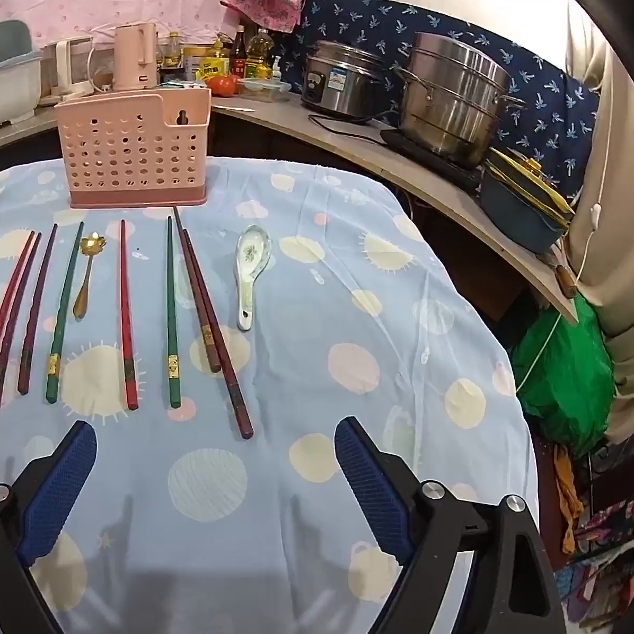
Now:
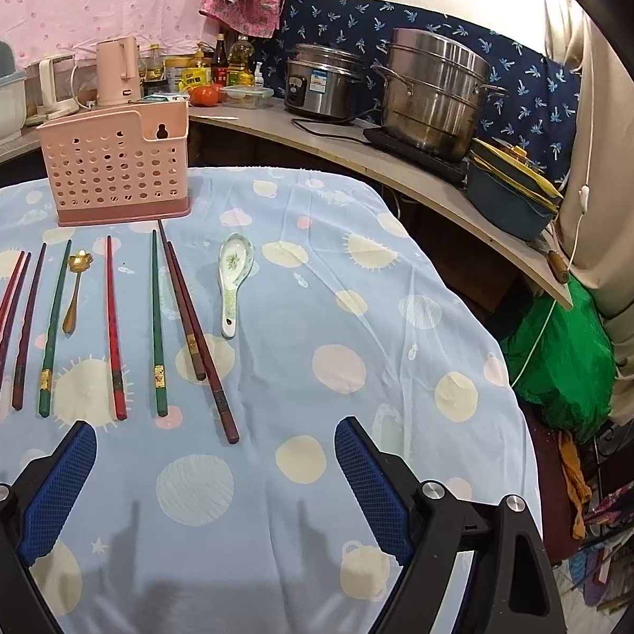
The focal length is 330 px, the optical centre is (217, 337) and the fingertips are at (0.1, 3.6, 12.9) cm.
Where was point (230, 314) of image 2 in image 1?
[246, 306]
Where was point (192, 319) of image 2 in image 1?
[207, 309]
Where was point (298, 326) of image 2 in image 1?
[314, 323]
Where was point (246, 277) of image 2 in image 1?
[263, 270]
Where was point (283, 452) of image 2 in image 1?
[296, 449]
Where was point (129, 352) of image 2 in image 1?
[141, 339]
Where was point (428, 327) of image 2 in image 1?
[440, 332]
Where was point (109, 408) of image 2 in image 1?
[120, 397]
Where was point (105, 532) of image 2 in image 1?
[111, 526]
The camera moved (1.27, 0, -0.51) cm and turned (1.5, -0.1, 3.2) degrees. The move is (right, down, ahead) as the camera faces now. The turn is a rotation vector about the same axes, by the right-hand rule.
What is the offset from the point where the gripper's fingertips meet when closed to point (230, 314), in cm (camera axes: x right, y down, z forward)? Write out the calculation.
Same point in image 1: (246, 306)
Lens distortion: small
Without the rotation = (246, 306) rotated by (-1.5, 0.1, -3.2) degrees = (245, 313)
Disparity in x = 245 - 230 = 15 px
Pixels from centre = 245 - 217 = 28 px
Depth = (focal length · move right - pixels from centre · move ahead) / disparity = (330 · 1.27 - 28 · (-0.51)) / 15 = (419.1 - (-14.28)) / 15 = 433.38 / 15 = 28.9 cm
Right of the camera = (x - centre x) · depth / focal length = (230 - 217) · 28.9 / 330 = 1.1 cm
Down from the camera = (y - centre y) · depth / focal length = (314 - 337) · 28.9 / 330 = -2.0 cm
Offset = (right, down, depth) - fingertips = (1.1, -2.0, 28.9) - (0.1, 3.6, 12.9) = (1.0, -5.6, 16.0) cm
Is that point where the fingertips would close? no
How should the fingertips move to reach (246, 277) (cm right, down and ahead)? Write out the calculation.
Same point in image 1: (263, 270)
Lens distortion: small
Without the rotation = (263, 270) rotated by (-1.5, 0.1, -3.2) degrees = (260, 276)
Disparity in x = 260 - 246 = 14 px
Pixels from centre = 260 - 217 = 43 px
Depth = (focal length · move right - pixels from centre · move ahead) / disparity = (330 · 1.27 - 43 · (-0.51)) / 14 = (419.1 - (-21.93)) / 14 = 441.03 / 14 = 31.5 cm
Right of the camera = (x - centre x) · depth / focal length = (246 - 217) · 31.5 / 330 = 2.8 cm
Down from the camera = (y - centre y) · depth / focal length = (277 - 337) · 31.5 / 330 = -5.7 cm
Offset = (right, down, depth) - fingertips = (2.8, -5.7, 31.5) - (0.1, 3.6, 12.9) = (2.7, -9.3, 18.6) cm
Is that point where the fingertips would close? no
